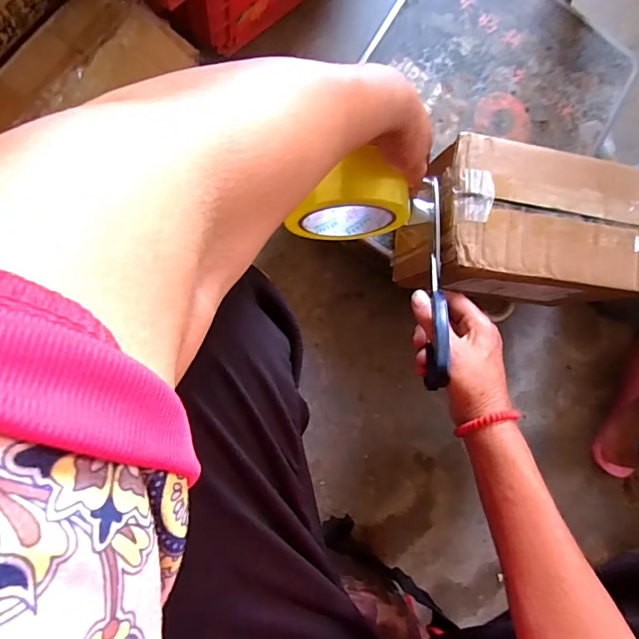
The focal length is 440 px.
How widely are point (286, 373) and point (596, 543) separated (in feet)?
2.169

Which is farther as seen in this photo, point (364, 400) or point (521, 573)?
point (364, 400)

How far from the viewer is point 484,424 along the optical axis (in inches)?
12.83

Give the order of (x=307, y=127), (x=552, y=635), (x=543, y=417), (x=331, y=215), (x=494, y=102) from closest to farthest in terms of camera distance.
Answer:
1. (x=307, y=127)
2. (x=552, y=635)
3. (x=331, y=215)
4. (x=494, y=102)
5. (x=543, y=417)

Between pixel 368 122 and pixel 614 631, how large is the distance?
318mm

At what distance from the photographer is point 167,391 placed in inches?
3.34

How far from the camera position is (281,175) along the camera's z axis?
149 millimetres

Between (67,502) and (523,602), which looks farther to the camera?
(523,602)

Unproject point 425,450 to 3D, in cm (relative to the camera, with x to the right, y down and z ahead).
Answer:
(14.7, 18.2, 61.4)

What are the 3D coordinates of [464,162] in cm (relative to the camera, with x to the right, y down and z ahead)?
(12.5, -13.5, 38.2)

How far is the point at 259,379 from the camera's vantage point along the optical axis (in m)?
0.195

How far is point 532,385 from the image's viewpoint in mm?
642

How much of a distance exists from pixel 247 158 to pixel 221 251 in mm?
29

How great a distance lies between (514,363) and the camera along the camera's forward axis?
25.16 inches

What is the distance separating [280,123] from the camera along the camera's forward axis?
14.4 centimetres

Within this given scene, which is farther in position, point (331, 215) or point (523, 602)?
point (331, 215)

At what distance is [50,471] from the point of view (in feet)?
0.216

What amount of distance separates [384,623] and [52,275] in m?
0.461

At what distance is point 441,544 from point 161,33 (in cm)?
68.2

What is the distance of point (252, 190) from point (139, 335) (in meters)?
0.065

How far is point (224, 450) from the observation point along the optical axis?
182 mm

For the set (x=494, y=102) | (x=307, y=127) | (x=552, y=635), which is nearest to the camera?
(x=307, y=127)

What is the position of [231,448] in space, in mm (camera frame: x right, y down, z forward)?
(-36, 54, 185)
